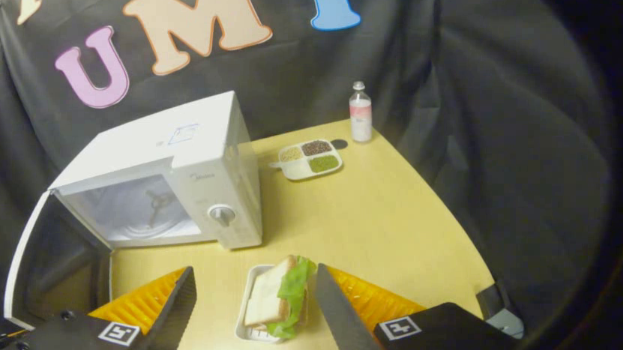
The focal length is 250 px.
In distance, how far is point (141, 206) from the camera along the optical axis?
1.660 ft

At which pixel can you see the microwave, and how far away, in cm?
[177,173], 30.6 cm

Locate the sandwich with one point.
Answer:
[278,289]

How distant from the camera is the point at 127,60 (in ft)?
1.581

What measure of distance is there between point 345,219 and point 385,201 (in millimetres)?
104

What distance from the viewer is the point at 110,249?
1.385 feet

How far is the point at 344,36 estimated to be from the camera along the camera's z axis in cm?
61.8

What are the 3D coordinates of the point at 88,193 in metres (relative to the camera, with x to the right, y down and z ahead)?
(-0.516, 0.055, 0.385)

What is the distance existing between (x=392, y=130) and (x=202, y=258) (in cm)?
80.5

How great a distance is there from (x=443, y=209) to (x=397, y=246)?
150 mm

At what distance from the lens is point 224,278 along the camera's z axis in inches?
15.51

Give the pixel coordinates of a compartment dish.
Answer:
(308, 158)

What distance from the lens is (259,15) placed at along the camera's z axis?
52.1 cm

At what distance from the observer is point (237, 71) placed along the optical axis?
2.044 ft

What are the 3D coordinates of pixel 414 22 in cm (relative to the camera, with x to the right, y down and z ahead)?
(39.1, -55.9, 59.7)

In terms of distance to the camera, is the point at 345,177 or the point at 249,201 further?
the point at 345,177

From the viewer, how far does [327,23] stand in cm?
58.0

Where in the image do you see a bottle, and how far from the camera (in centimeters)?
(360, 113), 63.2 centimeters

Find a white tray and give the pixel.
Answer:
(248, 327)

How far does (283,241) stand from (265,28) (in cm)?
62.6

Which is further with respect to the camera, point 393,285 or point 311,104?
point 311,104
